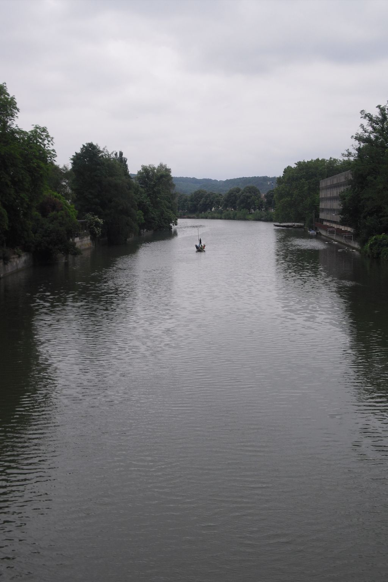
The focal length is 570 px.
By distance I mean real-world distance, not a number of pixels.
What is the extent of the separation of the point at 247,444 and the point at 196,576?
4.27m

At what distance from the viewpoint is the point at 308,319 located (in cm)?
2467

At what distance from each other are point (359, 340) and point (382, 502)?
39.4 ft

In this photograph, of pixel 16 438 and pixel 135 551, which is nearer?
pixel 135 551

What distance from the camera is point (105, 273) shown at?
4366 centimetres

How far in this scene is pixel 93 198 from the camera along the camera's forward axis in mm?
71312

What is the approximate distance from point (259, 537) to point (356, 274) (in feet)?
117

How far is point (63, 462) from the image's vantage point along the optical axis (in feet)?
36.1

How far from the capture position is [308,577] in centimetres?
763

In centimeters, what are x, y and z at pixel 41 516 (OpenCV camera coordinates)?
(-241, 357, 907)

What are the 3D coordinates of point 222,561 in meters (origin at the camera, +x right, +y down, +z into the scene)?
(0.39, 3.76, 7.95)

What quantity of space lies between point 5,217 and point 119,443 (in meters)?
24.3

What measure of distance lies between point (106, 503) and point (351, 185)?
57642 mm

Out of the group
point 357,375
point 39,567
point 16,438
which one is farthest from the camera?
point 357,375

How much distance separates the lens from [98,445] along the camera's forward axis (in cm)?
1178

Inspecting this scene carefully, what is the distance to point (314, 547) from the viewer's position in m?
8.23

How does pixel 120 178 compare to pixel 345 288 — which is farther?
pixel 120 178

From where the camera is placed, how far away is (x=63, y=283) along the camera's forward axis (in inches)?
1484

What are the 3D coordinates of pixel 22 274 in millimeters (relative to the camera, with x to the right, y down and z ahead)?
(-12816, -1258, 42719)

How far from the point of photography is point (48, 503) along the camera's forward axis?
9.48m

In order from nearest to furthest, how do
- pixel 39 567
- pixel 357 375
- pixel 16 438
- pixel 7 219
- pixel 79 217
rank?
pixel 39 567 < pixel 16 438 < pixel 357 375 < pixel 7 219 < pixel 79 217

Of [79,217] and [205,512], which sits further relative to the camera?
[79,217]

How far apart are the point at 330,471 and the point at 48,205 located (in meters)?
49.0
